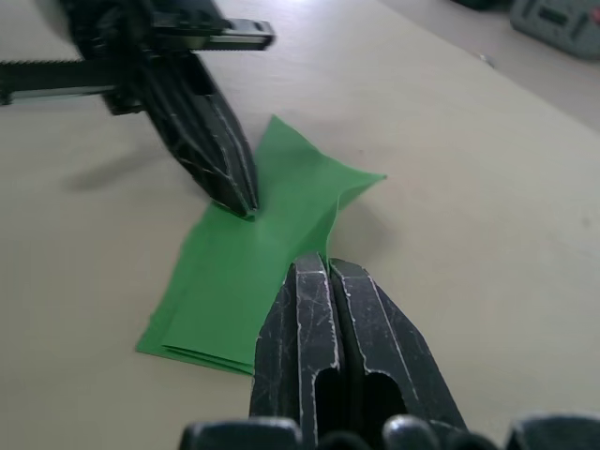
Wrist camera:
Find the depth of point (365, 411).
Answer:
0.060 m or so.
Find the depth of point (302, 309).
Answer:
0.070 m or so.
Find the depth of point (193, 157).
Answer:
0.148 m or so.
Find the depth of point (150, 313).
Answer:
0.124 m or so.
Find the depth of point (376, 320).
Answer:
0.068 m or so.
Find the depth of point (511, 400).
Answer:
0.113 m or so.
